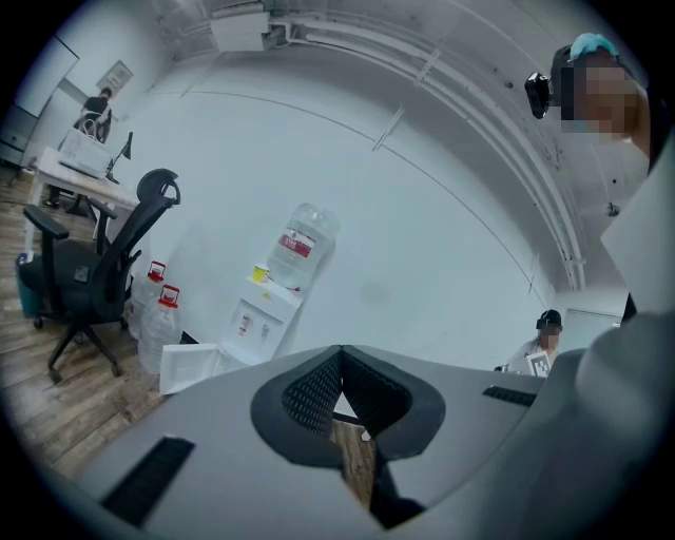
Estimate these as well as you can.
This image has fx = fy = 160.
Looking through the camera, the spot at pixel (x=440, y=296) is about 1.112 meters away.
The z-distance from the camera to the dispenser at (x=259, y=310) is 0.722 meters.
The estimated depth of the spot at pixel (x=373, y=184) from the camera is 1.066 meters.
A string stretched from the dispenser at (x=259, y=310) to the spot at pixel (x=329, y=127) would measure 1.434 meters.
